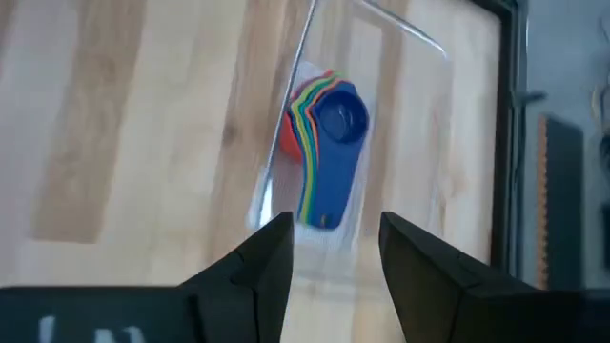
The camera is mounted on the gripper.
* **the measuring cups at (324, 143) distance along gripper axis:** 16 cm
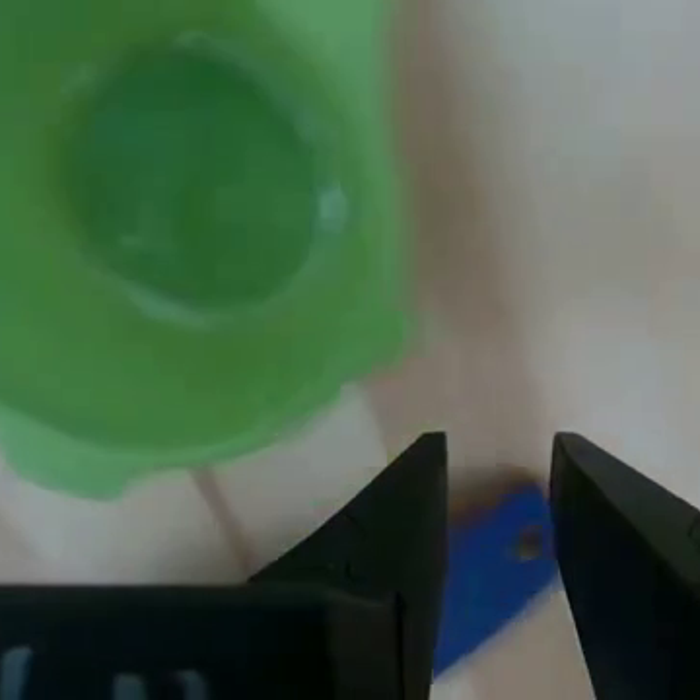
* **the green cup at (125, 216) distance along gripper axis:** 2 cm
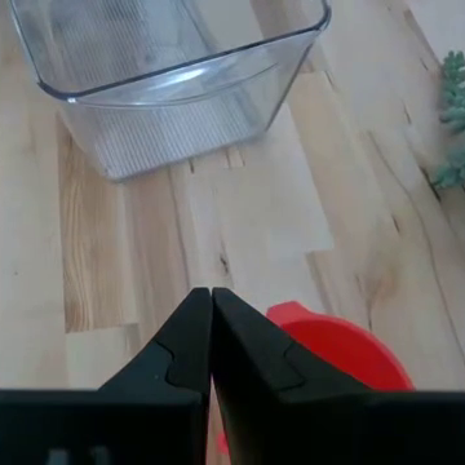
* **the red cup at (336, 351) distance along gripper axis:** 8 cm
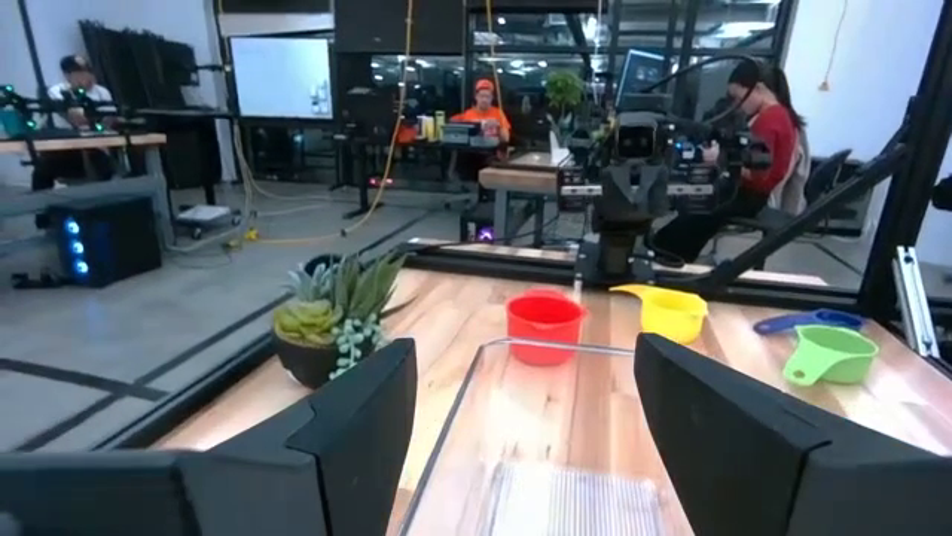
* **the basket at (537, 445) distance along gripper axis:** 23 cm
